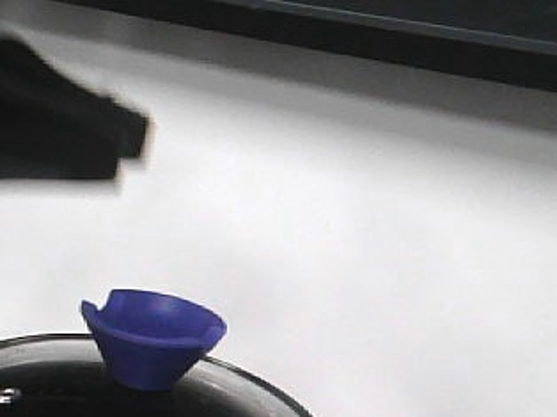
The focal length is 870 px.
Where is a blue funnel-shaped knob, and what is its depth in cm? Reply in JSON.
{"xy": [137, 346], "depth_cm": 34.1}
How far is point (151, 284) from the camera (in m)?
0.690
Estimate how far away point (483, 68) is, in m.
0.467
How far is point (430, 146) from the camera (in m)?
0.546
